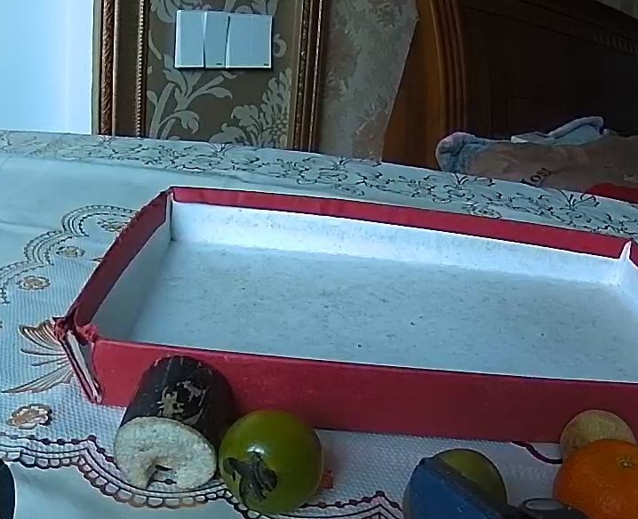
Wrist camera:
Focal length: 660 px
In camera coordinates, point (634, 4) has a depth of 199.4 centimeters.
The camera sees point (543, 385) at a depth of 23.5 centimeters.
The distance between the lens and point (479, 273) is 40.9 centimeters.
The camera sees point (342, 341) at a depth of 31.2 centimeters.
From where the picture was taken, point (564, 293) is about 39.6 centimeters away.
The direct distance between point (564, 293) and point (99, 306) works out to 27.8 centimeters.
